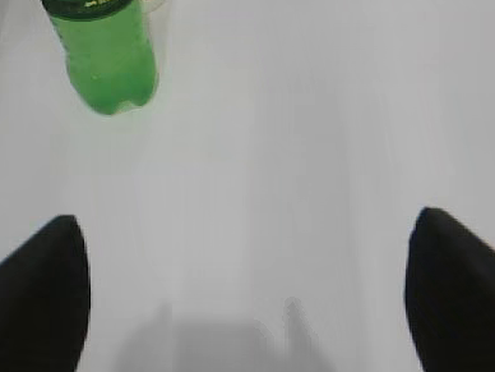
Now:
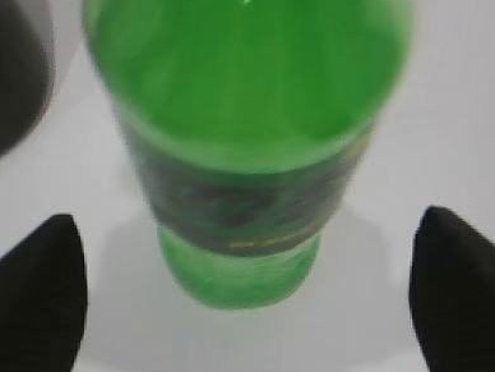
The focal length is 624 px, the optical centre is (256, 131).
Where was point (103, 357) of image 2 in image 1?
[62, 148]
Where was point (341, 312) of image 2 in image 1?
[187, 103]
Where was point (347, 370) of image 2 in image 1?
[194, 124]
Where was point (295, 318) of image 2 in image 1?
[163, 111]
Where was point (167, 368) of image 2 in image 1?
[98, 145]
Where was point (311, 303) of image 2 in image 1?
[171, 103]
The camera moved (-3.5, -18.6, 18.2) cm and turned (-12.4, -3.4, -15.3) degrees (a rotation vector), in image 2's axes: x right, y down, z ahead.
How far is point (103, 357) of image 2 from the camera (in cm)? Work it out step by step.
Same point in image 1: (62, 148)
Lens distortion: small
Corrected for the turn = (62, 148) rotated by (12.4, 3.4, 15.3) degrees = (118, -34)
Shift in y = -34 - 357 = -391 px
Pixels from centre = -34 - 131 = -165 px
Depth = (focal length * move down - pixels from centre * move ahead) / shift = (624 * (-18.6) - (-165) * 18.2) / (-391) = (-11606.4 - (-3003)) / (-391) = -8603.4 / (-391) = 22.0 cm
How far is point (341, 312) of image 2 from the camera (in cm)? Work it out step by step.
Same point in image 1: (187, 103)
Lens distortion: small
Corrected for the turn = (187, 103) rotated by (12.4, 3.4, 15.3) degrees = (251, -47)
Shift in y = -47 - 312 = -359 px
Pixels from centre = -47 - 131 = -178 px
Depth = (focal length * move down - pixels from centre * move ahead) / shift = (624 * (-18.6) - (-178) * 18.2) / (-359) = (-11606.4 - (-3239.6)) / (-359) = -8366.8 / (-359) = 23.3 cm
